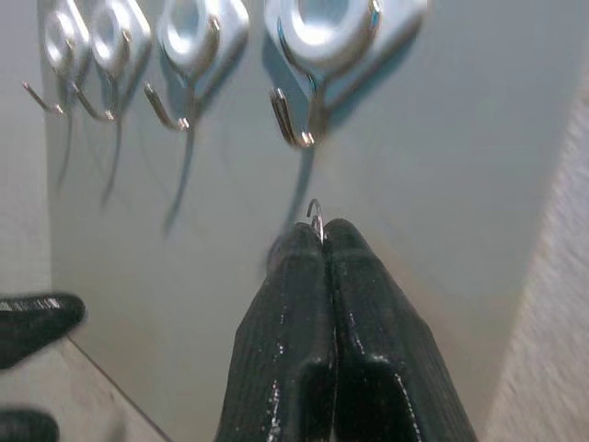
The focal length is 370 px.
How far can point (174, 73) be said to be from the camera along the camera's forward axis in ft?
0.538

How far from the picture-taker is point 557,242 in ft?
0.283

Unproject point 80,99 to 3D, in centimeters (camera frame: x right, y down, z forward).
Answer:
(-12.2, -6.7, 21.5)

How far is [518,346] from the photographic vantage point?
0.089 meters

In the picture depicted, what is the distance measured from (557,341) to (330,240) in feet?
0.187

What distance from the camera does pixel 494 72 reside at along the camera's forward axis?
91 mm

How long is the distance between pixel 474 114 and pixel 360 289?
0.192ft

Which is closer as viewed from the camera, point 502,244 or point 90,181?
point 502,244

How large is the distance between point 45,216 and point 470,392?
0.299 metres

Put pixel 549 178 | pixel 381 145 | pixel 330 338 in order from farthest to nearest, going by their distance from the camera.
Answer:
pixel 381 145
pixel 549 178
pixel 330 338

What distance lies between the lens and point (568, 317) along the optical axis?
85 mm

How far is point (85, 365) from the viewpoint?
0.257 m

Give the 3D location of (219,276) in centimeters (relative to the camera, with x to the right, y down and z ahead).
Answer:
(-2.9, 2.4, 14.8)

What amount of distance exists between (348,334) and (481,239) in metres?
0.054

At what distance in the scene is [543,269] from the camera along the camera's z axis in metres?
0.088

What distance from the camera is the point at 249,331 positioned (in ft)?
0.203

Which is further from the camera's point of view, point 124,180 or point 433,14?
point 124,180
